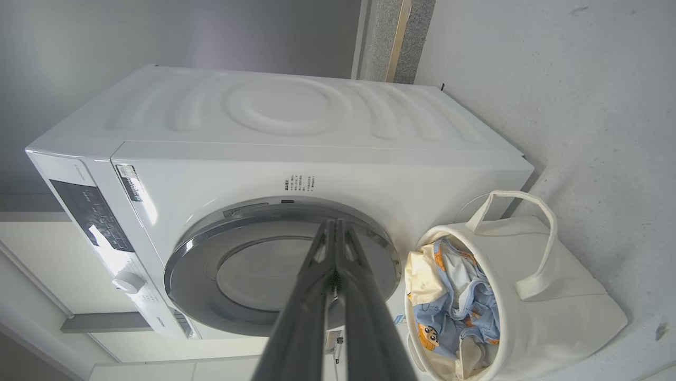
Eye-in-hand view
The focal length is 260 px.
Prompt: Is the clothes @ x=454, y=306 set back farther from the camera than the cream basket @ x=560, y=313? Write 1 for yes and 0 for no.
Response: 1

